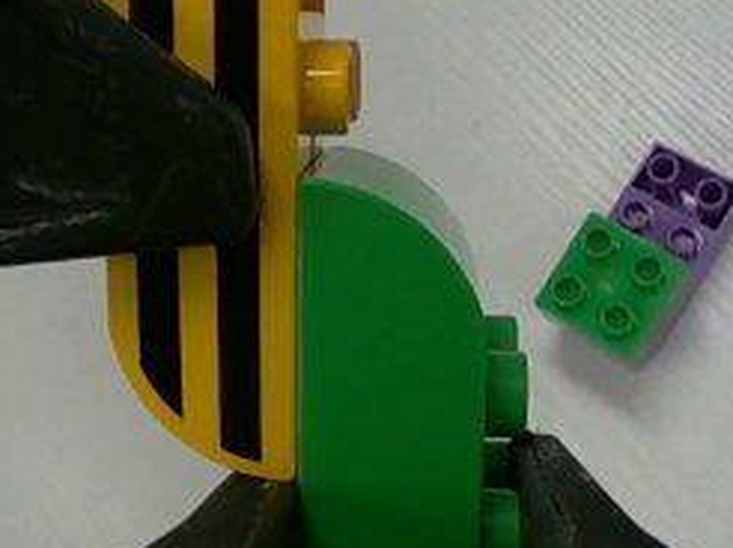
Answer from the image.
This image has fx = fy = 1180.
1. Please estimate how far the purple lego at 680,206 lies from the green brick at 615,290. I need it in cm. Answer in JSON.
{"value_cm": 4.2}
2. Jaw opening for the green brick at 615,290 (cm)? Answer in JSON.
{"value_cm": 3.5}
